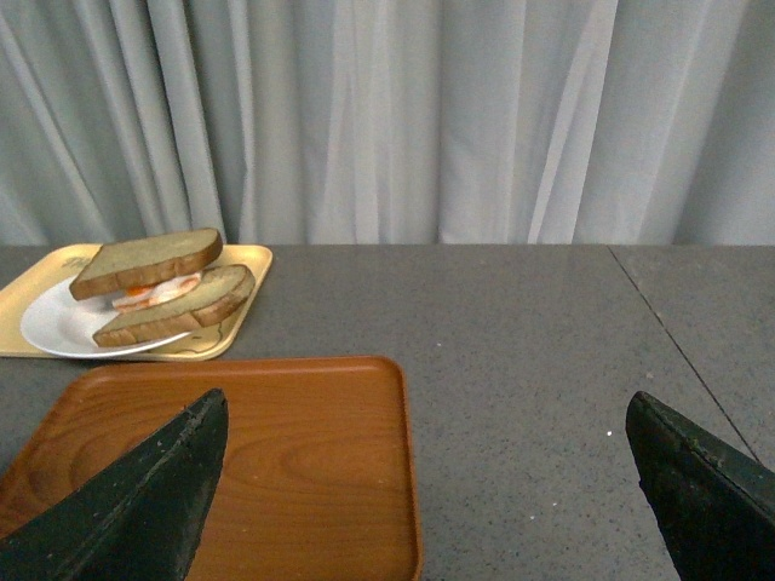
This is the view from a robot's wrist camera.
pre-approach end effector alignment for the wood-grain tray at x=316, y=501: 2.4 in to the left, then 9.2 in down.
remaining TCP advance to the wood-grain tray at x=316, y=501: 5.9 in.
